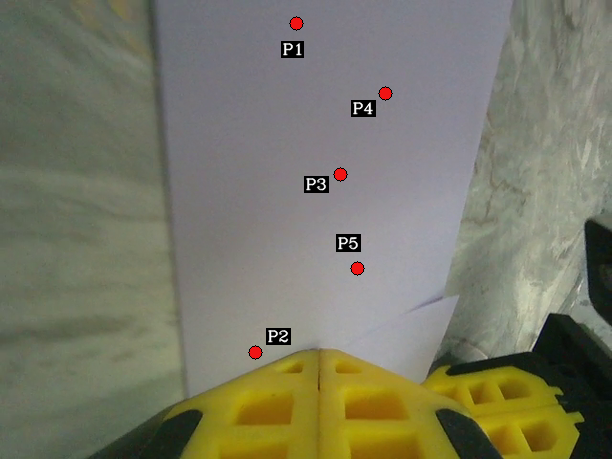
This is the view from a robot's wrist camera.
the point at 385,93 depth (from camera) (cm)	8.3
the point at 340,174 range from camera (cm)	8.0
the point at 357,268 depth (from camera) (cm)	9.6
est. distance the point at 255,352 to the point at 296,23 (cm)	6.2
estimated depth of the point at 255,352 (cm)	7.7
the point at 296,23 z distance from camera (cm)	6.0
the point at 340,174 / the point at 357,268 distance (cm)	2.7
